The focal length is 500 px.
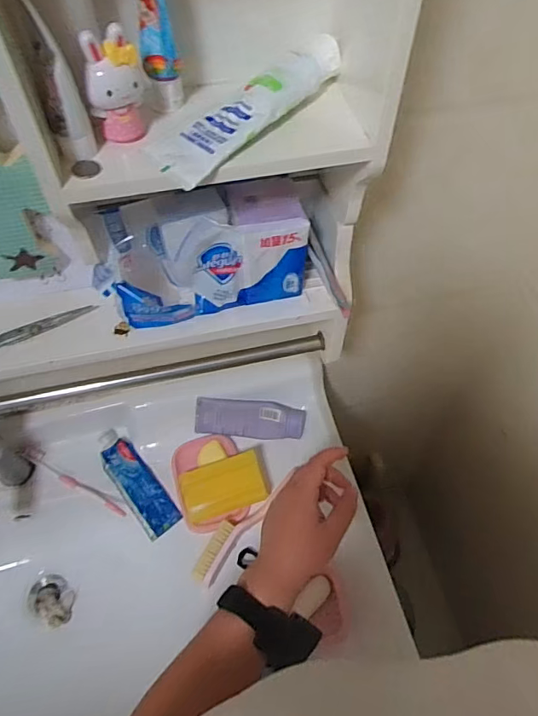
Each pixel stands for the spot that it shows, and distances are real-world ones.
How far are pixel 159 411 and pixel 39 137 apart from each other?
0.53 m

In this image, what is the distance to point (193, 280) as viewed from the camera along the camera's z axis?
485mm

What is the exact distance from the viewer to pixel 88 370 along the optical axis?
0.60 m

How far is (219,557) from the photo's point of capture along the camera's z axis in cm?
65.8

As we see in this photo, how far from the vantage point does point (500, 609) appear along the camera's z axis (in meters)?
1.14

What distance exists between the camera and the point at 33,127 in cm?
28.5

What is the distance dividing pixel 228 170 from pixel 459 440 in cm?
99.1

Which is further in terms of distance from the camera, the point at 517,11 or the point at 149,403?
the point at 149,403

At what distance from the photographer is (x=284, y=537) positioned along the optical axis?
0.48 meters

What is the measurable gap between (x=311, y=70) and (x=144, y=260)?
25.2cm

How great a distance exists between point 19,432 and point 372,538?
49.8 centimetres

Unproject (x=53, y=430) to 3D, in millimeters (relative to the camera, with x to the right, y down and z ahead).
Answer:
(-320, 107, 746)

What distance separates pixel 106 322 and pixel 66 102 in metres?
0.26

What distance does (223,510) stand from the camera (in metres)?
0.71

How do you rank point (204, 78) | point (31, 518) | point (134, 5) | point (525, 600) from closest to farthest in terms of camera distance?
point (134, 5) → point (204, 78) → point (31, 518) → point (525, 600)

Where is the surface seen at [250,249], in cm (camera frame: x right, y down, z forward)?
(-1.7, -9.7, 44.3)

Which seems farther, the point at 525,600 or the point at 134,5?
the point at 525,600

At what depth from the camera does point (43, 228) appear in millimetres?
457

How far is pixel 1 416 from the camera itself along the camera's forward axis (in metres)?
0.65

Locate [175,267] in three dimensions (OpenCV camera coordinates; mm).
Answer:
(-89, -87, 475)

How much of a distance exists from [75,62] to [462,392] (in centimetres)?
100.4

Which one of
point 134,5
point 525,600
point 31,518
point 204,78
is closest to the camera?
point 134,5

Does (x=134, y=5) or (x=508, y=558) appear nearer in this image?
(x=134, y=5)
